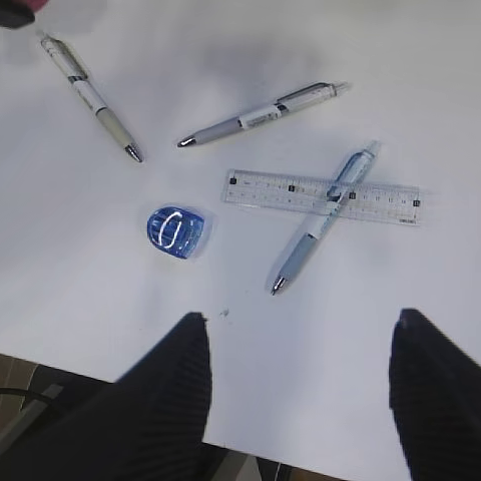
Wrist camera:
How far are the blue pencil sharpener at 175,229 and the ruler at 376,202 from each other, in cm? Round it.
16 cm
Check whether the blue pencil sharpener measures more than 3 cm from side to side.
yes
In this picture, how far from the camera is the blue pencil sharpener, in cm? Round it.
38 cm
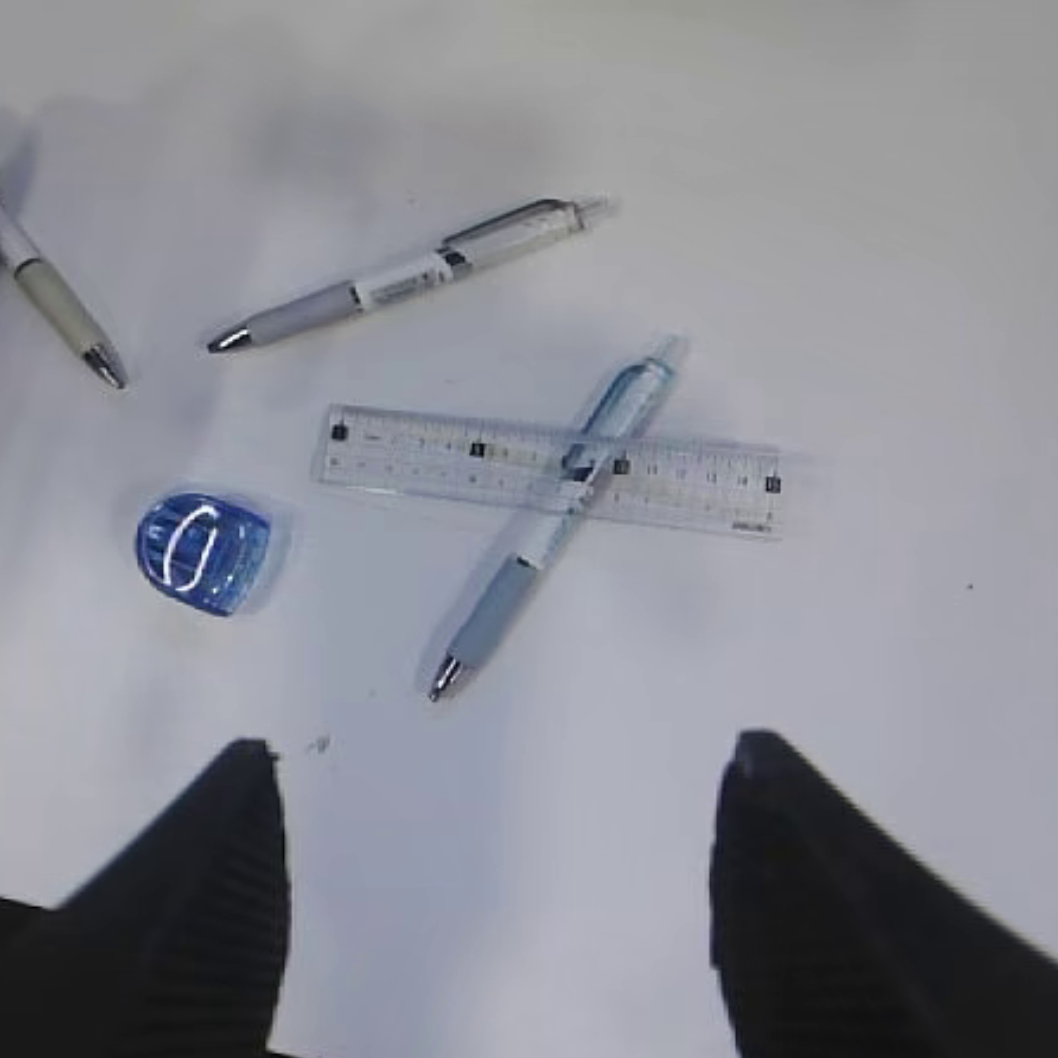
How far are the grey pen at 632,397 and the ruler at 722,487 from each other, in cm? Round it.
4 cm
In this picture, how far from the camera is the grey pen at 632,397, in cm? Round it.
40 cm
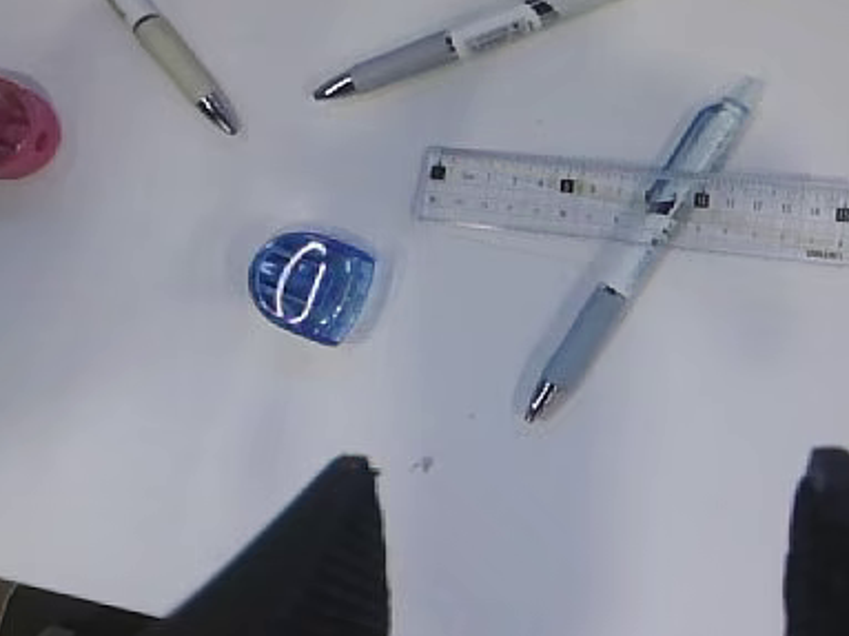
How far are the blue pencil sharpener at 311,280 and the ruler at 779,218 from each other, in cm? Round it.
17 cm
In this picture, how far from the camera is the ruler, in cm? Round it.
39 cm
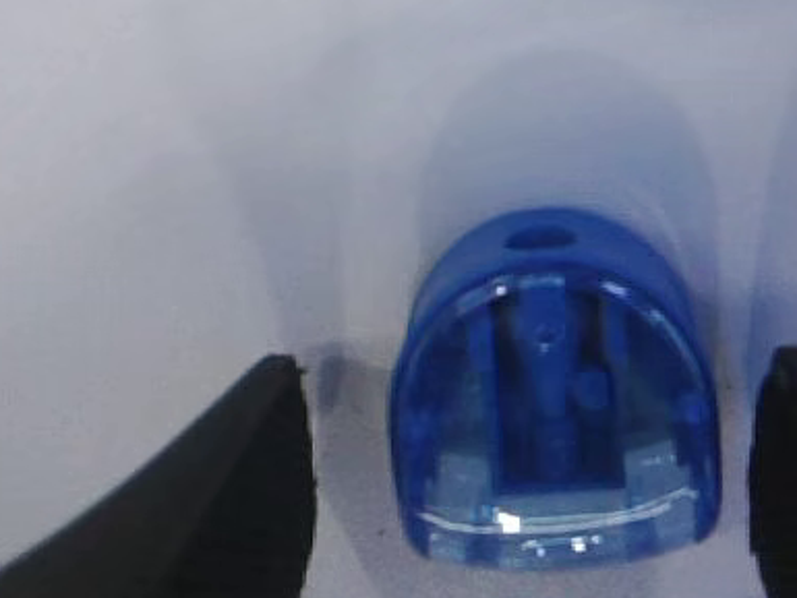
In this picture, how far from the camera is the blue pencil sharpener, in cm? Round it.
11 cm
